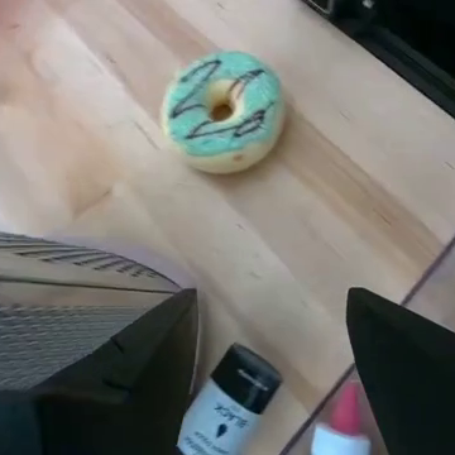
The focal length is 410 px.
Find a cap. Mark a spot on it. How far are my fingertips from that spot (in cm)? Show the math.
Where the fingertips would meet: at (275, 302), depth ≈ 11.0 cm
Cap: at (247, 377), depth ≈ 21.4 cm
Forward = object depth - fingertip depth = 21.4 - 11.0 = 10.4 cm
Right of the fingertips ≈ -0.5 cm
Down from the fingertips ≈ 5.7 cm
Straight-line distance = sqrt(forward^2 + right^2 + down^2) = sqrt(10.4^2 + (-0.5)^2 + 5.7^2) = 11.9 cm
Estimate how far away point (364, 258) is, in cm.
24.6
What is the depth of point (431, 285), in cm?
23.4
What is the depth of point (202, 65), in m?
0.268
